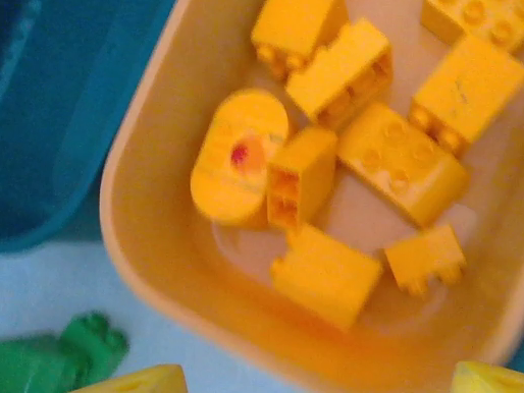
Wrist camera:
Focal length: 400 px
- I need the yellow brick at pixel (347, 74) at the green lego at pixel (88, 333). Do I move it left or right in the picture?
[A] right [B] left
- B
- vertically in the picture, does the green lego at pixel (88, 333) go down or up to reach the yellow brick at pixel (347, 74)?
[A] up [B] down
- A
- Does 6 inches of forward motion overshoot the green lego at pixel (88, 333), in terms of where the gripper's fingertips end up?
[A] No [B] Yes
- B
